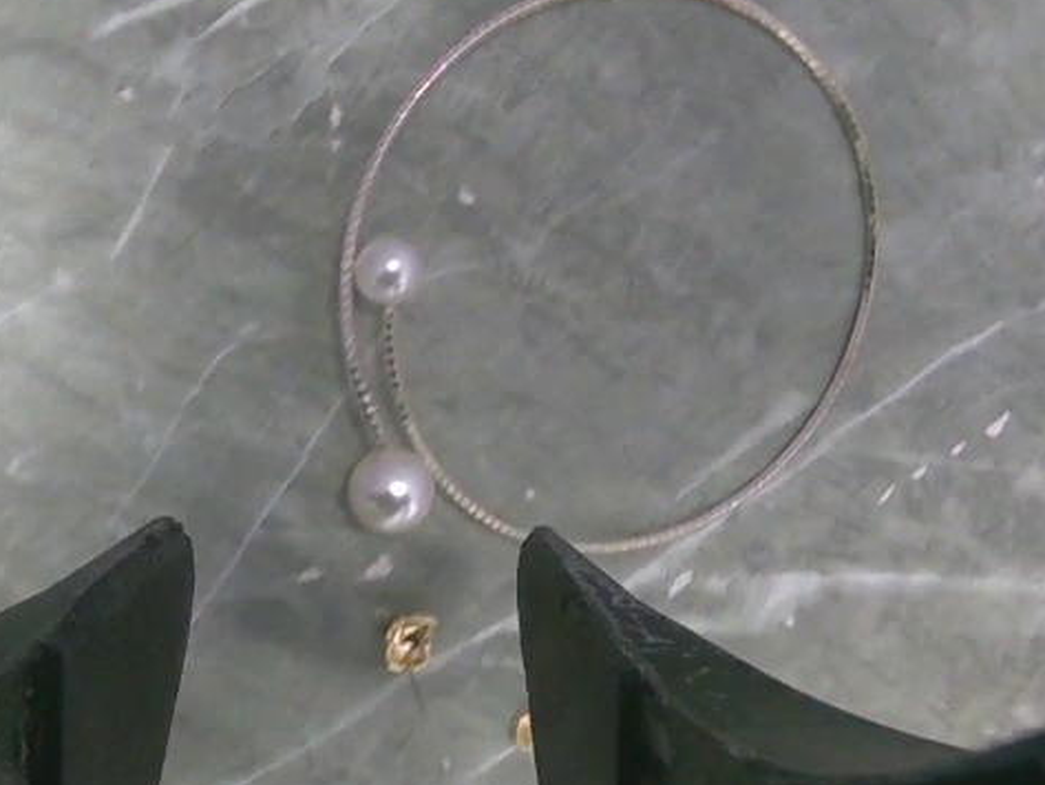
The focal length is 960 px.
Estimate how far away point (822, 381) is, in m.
0.199
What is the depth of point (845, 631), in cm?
22.1
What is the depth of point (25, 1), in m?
0.143
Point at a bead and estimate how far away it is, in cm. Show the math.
Location: (389, 480)
Edges: (347, 489), (434, 489)
Span in pixels = 434 − 347 = 87 px
True span ≈ 1.7 cm
Depth = focal length × true span / span in pixels = 960 × 1.7 / 87 = 18.8 cm
